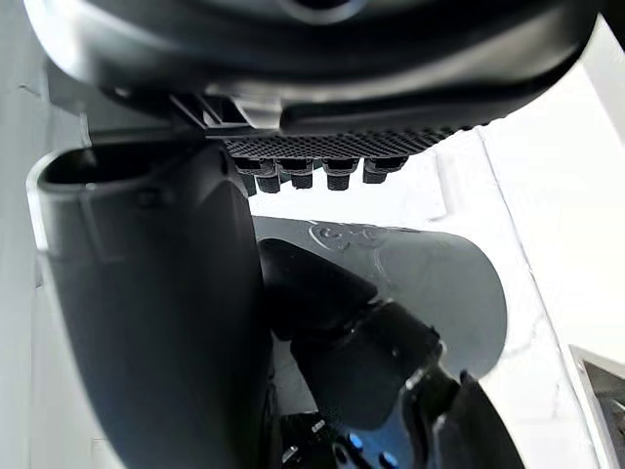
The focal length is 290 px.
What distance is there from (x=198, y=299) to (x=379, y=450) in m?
0.049

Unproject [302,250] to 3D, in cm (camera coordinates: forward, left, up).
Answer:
(8.1, 0.4, -0.3)

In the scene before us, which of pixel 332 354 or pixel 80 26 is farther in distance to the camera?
pixel 332 354

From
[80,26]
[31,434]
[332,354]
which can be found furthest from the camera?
[31,434]

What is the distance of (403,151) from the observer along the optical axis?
86 mm

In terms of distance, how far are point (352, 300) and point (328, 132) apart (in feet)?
0.123

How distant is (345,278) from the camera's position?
7.3 cm

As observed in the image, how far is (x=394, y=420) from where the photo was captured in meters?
0.055

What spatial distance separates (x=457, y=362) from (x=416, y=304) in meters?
0.020

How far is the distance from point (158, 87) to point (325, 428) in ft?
0.343

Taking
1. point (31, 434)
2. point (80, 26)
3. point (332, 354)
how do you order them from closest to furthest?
point (80, 26), point (332, 354), point (31, 434)

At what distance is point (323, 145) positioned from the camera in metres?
0.079

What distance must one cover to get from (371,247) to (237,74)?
0.066 metres

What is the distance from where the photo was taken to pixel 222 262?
0.053 m

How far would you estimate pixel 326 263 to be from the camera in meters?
0.078

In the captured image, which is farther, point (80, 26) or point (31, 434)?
point (31, 434)

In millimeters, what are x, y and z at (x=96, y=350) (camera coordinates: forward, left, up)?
(42, 31, -16)

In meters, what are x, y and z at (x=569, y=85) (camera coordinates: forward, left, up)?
(0.345, -0.300, 0.185)

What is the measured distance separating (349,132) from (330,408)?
0.058 m

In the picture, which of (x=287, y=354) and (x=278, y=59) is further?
(x=287, y=354)

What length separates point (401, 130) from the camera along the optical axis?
0.063 metres

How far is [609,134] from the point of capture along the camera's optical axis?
29.8 cm

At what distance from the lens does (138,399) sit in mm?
44
